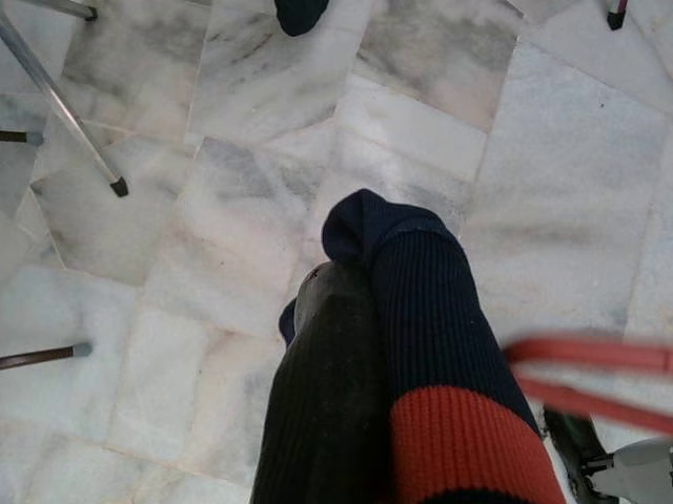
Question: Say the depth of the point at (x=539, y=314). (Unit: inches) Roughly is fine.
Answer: The camera is separated from the point at (x=539, y=314) by 30 in.

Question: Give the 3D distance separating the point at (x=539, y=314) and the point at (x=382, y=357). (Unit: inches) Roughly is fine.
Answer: Taking depth into account, the point at (x=539, y=314) and the point at (x=382, y=357) are 31 in apart.

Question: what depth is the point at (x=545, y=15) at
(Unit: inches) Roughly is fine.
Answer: The picture puts the point at (x=545, y=15) at a depth of 34 in.

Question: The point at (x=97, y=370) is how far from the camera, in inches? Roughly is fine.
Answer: As far as I can tell, the point at (x=97, y=370) is 30 in from the camera.

